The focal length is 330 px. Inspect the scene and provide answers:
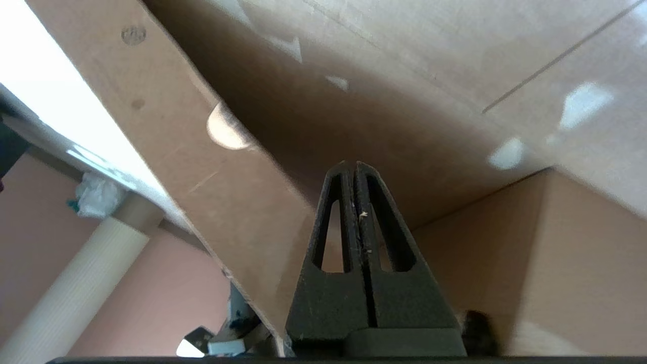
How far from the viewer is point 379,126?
221 millimetres

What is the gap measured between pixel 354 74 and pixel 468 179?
0.11m

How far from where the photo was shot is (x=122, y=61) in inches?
6.12

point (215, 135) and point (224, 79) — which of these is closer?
point (215, 135)

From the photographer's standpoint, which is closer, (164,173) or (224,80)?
(164,173)

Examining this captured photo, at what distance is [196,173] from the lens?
5.76 inches

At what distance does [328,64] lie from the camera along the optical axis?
0.632 feet

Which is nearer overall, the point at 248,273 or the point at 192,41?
the point at 248,273

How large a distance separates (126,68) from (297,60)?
93mm

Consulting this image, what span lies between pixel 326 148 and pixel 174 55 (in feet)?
0.48

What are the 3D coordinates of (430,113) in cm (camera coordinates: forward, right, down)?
(18.9, 6.1, -4.1)

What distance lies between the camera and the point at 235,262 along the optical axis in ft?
0.46

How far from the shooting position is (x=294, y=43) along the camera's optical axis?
0.623 feet

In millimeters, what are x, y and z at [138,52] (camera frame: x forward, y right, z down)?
(158, -91, -64)

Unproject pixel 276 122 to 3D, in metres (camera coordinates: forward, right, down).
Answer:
(0.280, -0.042, -0.053)

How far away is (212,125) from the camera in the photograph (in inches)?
6.05

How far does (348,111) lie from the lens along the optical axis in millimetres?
223

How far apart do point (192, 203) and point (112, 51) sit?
0.09m

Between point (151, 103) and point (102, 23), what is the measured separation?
0.05m

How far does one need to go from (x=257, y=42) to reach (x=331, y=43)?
2.15 inches

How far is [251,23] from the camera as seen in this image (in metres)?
0.19
